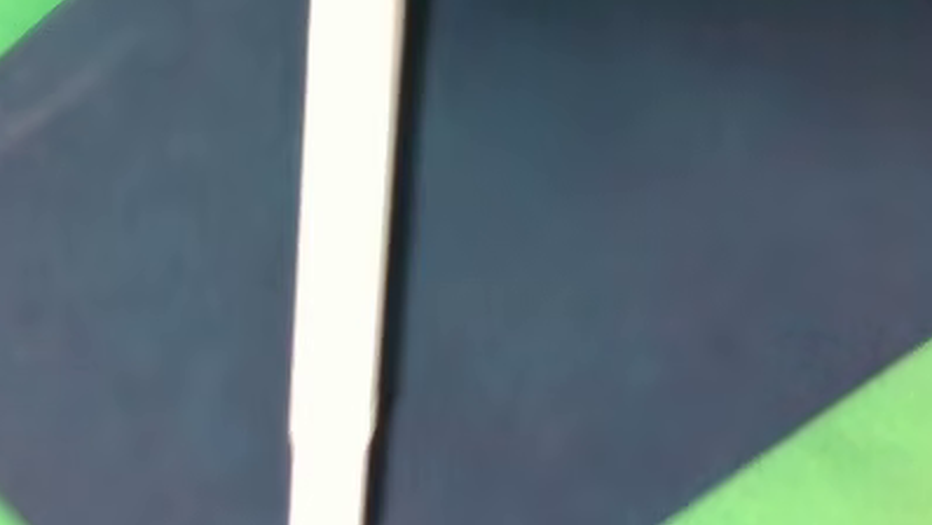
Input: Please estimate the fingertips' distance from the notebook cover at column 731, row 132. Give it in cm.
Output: 16.8 cm.
